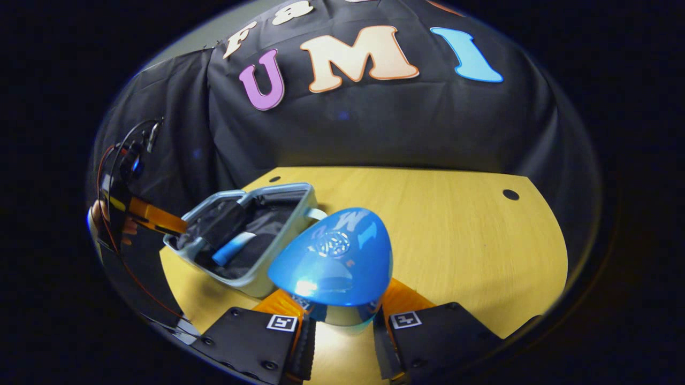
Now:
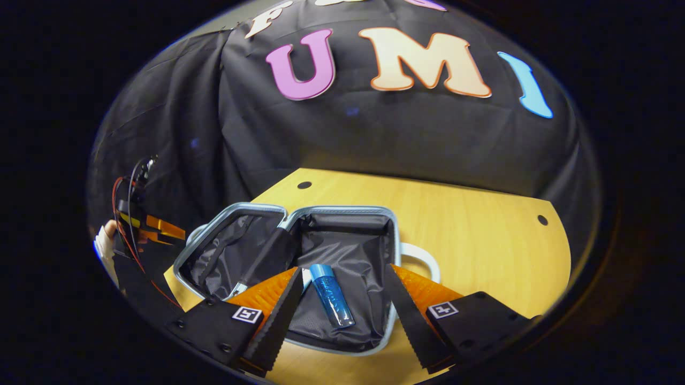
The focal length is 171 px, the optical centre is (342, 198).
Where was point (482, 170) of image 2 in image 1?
[428, 148]
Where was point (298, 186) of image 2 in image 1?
[270, 180]
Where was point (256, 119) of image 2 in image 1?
[238, 128]
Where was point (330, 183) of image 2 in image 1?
[293, 176]
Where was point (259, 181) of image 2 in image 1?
[246, 180]
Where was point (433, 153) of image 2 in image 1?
[373, 138]
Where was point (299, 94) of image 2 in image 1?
[264, 105]
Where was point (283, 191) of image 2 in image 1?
[258, 185]
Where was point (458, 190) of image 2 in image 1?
[406, 171]
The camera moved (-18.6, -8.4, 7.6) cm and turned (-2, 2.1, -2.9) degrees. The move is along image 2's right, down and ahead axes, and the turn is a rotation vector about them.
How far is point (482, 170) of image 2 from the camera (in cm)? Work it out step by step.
In image 1: (428, 148)
Lens distortion: too large to triangulate
Depth by eye ≈ 40.4 cm
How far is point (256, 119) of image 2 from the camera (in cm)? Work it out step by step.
In image 1: (238, 128)
Lens distortion: too large to triangulate
Depth by eye ≈ 63.3 cm
